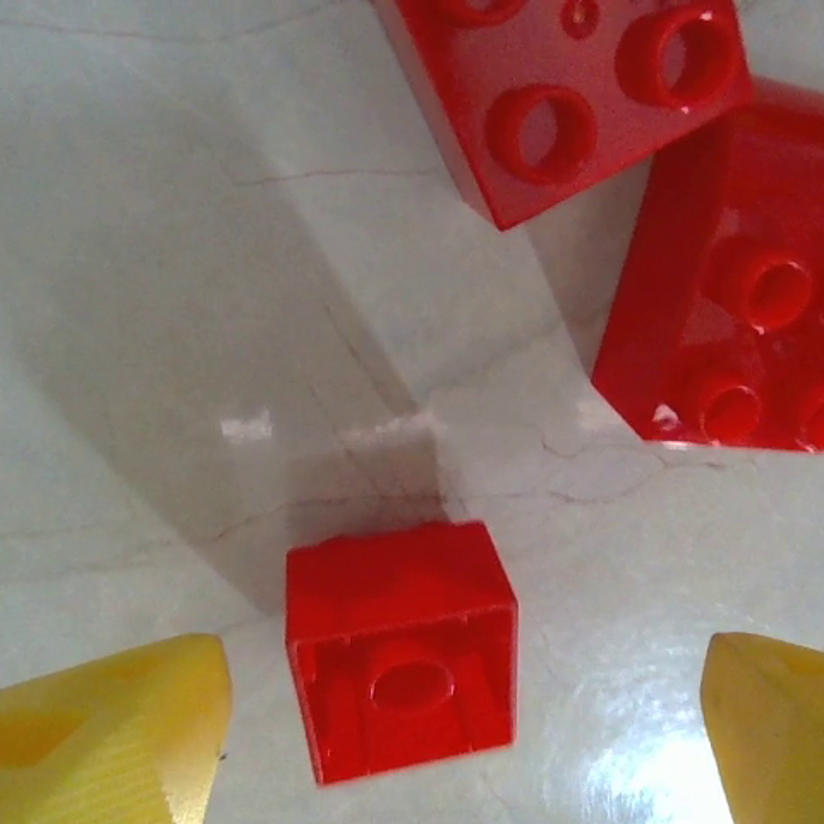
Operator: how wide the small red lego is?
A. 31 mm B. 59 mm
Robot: A
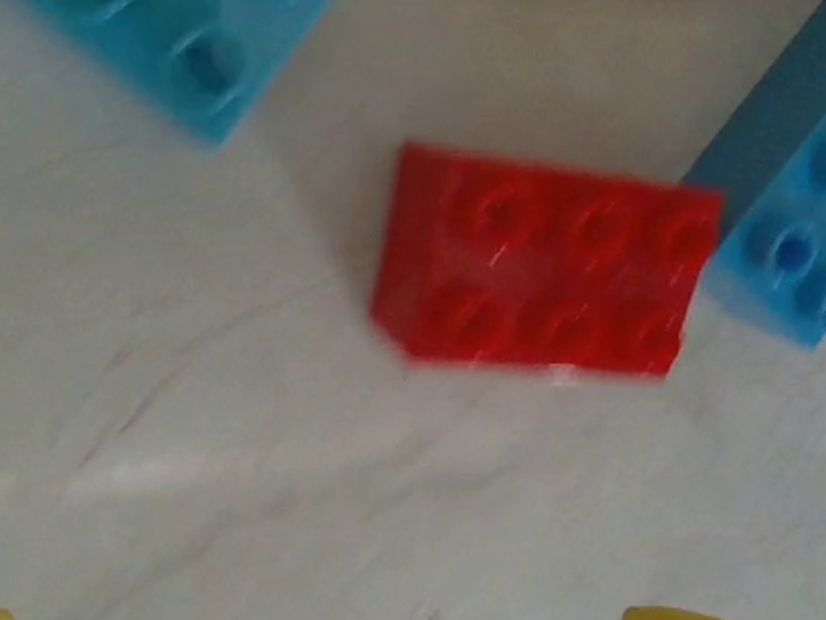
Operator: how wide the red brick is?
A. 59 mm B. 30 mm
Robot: B
